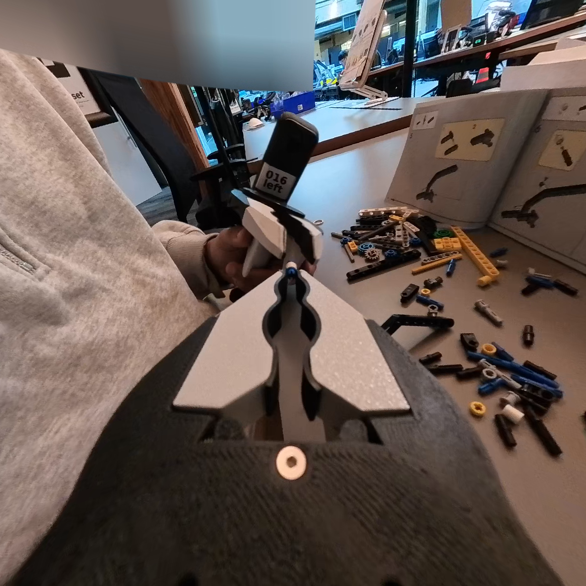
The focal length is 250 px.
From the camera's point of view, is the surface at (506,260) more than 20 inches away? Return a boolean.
false
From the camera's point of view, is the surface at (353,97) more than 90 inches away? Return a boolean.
true
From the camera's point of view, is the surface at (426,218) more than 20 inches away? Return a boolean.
false
